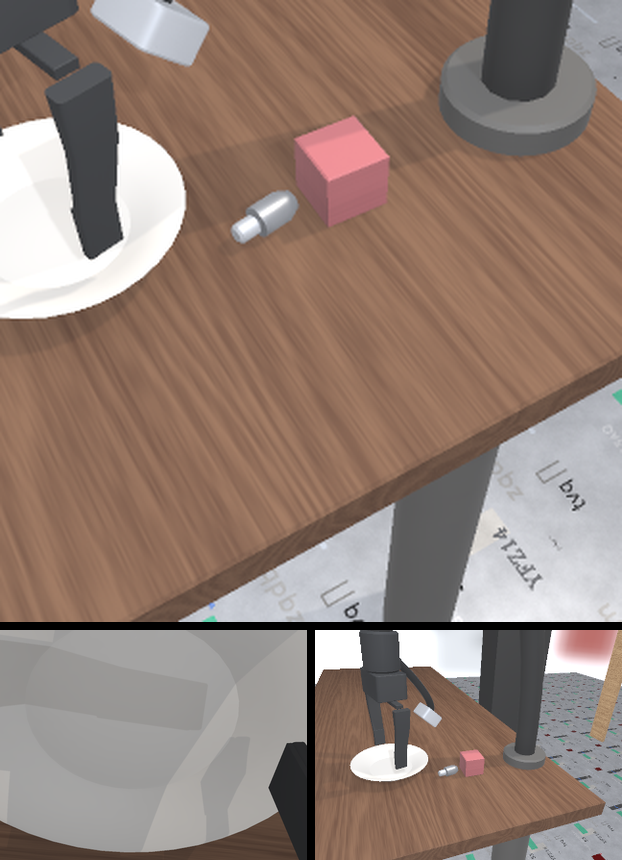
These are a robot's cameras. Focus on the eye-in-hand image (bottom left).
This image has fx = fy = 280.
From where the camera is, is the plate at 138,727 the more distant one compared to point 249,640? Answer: yes
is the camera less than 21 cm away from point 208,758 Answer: yes
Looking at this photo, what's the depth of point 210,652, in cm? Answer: About 9.0 cm.
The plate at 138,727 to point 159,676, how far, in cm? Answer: Estimated: 2.3 cm.
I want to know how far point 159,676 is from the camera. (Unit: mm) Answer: Its depth is about 95 mm.
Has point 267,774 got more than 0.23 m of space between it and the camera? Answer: no
